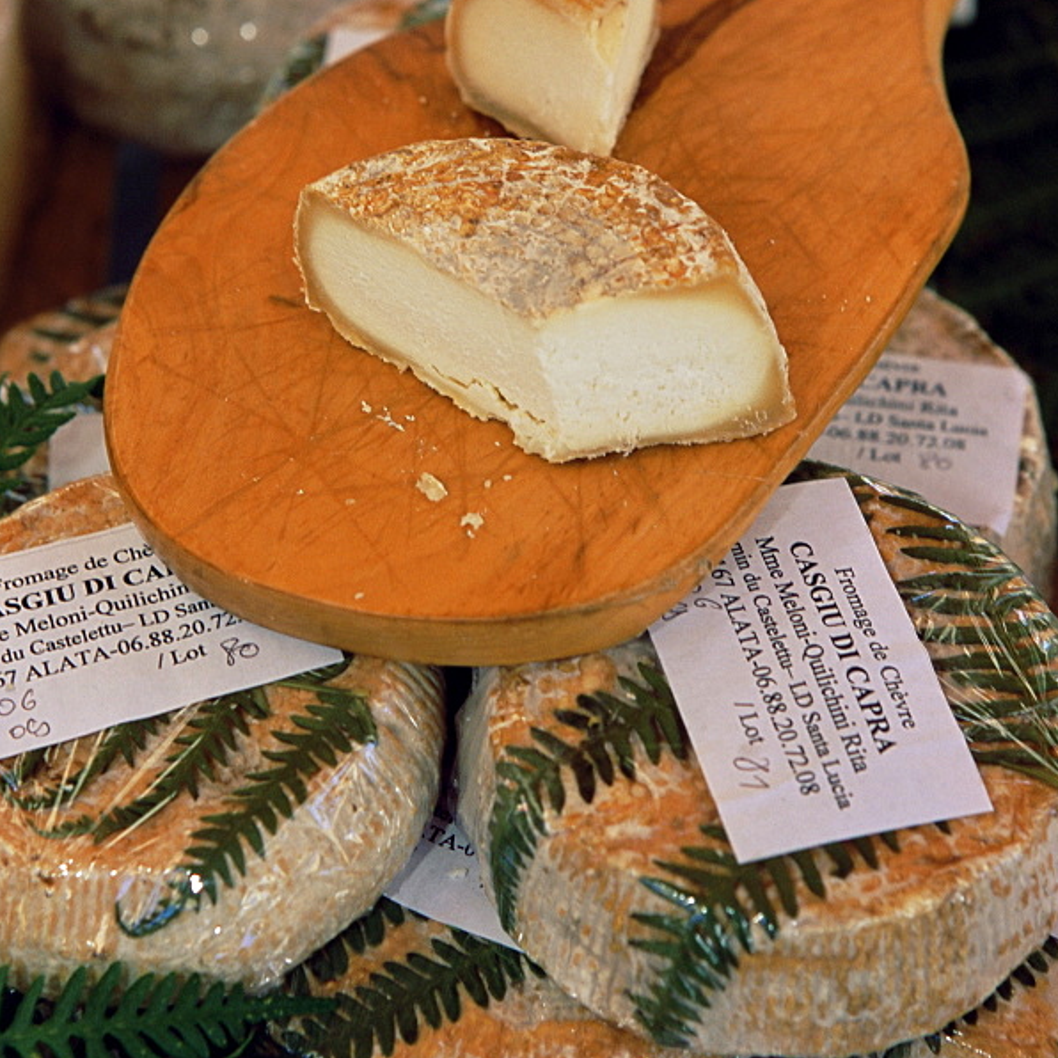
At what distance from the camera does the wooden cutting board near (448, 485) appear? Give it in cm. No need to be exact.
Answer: 46
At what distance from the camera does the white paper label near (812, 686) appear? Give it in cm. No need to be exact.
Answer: 45
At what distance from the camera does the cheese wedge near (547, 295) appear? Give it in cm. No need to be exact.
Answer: 44
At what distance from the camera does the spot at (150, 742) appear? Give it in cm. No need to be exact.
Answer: 45
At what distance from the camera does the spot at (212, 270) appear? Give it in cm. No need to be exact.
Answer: 50
